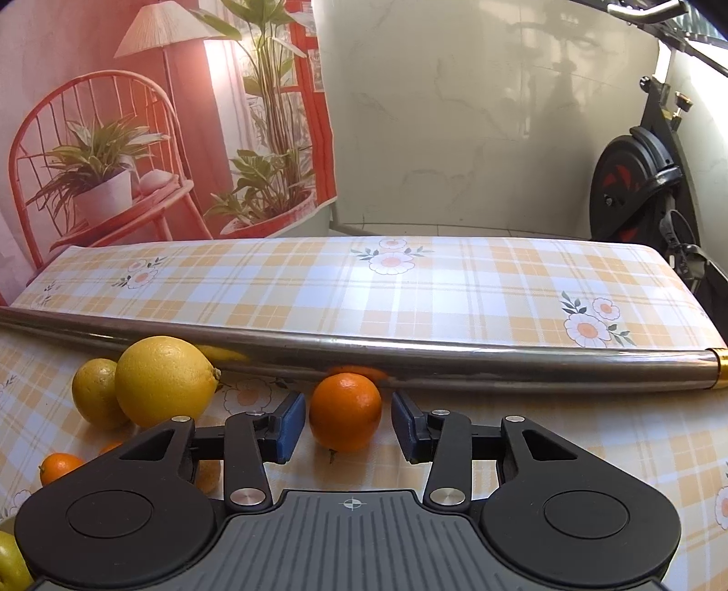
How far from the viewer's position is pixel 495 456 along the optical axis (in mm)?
86

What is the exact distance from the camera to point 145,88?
50.4 cm

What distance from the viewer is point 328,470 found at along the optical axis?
0.162m

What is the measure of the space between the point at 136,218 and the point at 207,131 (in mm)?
270

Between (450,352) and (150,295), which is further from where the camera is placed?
(150,295)

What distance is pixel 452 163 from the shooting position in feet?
3.617

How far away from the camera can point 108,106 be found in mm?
460

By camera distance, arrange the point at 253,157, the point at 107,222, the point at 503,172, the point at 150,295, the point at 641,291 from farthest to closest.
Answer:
the point at 503,172 > the point at 253,157 > the point at 107,222 > the point at 150,295 > the point at 641,291

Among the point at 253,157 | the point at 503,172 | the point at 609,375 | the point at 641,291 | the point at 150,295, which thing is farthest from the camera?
the point at 503,172

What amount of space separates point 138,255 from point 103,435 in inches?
10.73

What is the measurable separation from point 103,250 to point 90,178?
0.854ft

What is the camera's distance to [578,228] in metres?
1.147

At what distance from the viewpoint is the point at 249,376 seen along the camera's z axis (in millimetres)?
213

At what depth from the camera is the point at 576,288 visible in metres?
0.244

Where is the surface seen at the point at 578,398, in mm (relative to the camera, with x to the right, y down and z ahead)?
(137, 48, 168)

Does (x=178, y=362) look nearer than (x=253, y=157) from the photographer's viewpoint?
Yes

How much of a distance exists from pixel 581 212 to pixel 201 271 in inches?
54.54

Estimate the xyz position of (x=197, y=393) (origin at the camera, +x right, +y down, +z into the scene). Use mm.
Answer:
(-84, 41, 170)

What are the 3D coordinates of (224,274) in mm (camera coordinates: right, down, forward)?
(-122, -42, 309)

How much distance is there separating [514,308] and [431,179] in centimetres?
106.5

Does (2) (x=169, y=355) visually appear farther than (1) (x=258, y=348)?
No

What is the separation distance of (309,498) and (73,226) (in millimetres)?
776

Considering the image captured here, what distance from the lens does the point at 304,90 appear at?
2.717ft
